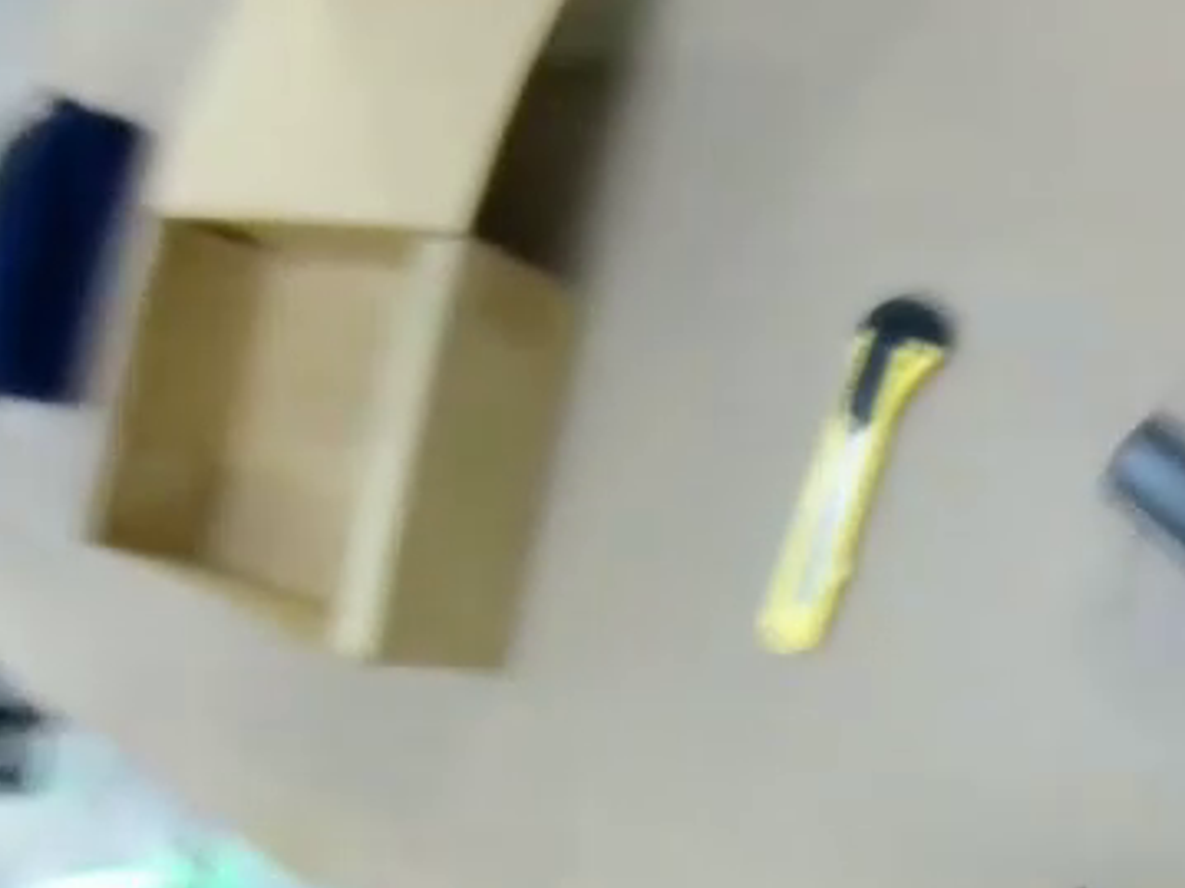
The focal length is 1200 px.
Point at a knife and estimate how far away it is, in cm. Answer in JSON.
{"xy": [846, 477], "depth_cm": 46.9}
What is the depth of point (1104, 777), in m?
0.41
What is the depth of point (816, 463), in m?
0.48
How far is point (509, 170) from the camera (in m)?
0.57
